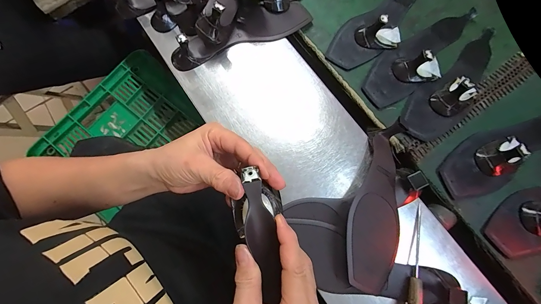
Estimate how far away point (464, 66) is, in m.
0.399
